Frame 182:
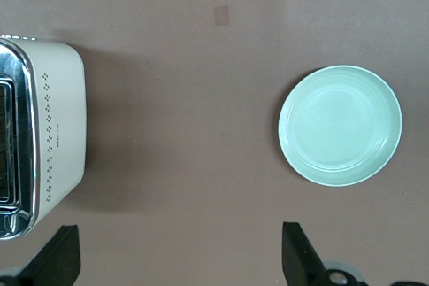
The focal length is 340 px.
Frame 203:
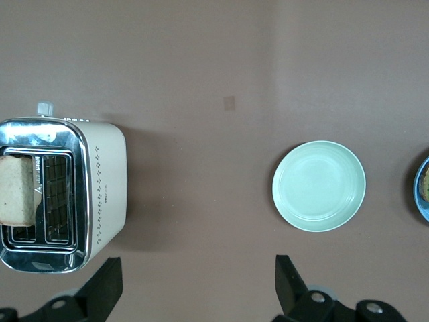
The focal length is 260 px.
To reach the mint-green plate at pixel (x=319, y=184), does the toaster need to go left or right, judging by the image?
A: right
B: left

A: right

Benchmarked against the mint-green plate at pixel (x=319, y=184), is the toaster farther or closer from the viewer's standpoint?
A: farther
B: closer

B: closer

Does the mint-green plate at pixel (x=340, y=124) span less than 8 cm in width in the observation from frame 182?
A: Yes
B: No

B: No

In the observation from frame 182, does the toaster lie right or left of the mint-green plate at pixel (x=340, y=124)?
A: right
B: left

B: left

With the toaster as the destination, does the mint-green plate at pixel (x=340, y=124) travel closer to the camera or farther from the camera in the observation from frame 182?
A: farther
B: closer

B: closer

